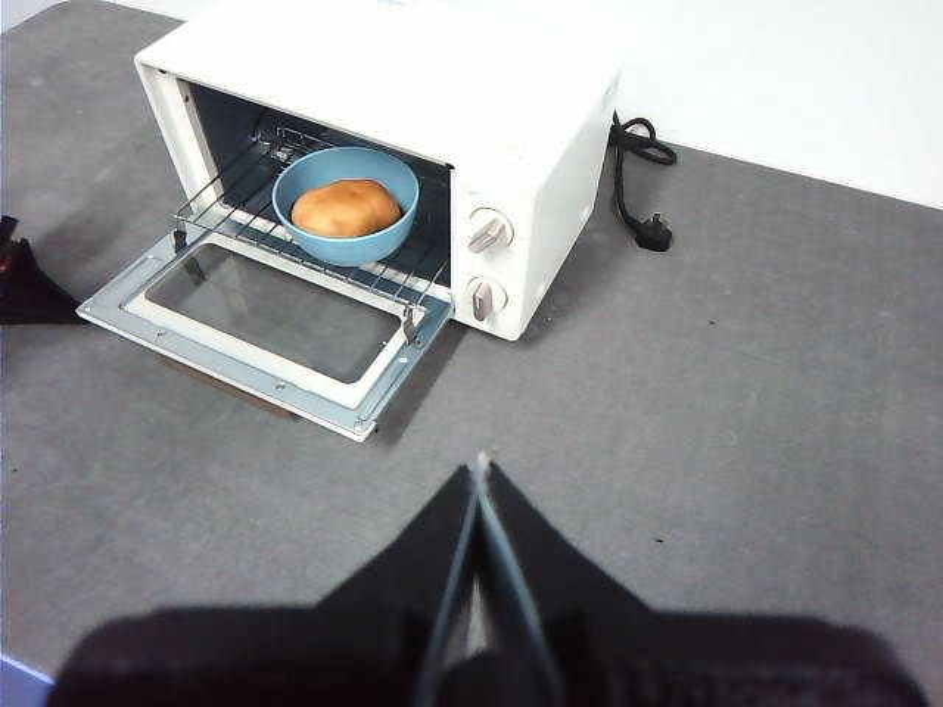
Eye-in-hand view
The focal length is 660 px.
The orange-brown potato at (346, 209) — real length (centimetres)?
about 8.8 cm
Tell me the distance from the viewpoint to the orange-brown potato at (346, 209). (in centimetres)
about 53.2 cm
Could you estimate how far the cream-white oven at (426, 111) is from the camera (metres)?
about 0.506 m
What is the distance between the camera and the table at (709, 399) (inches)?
about 23.8 in
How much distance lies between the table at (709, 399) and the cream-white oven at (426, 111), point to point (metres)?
about 0.350 m
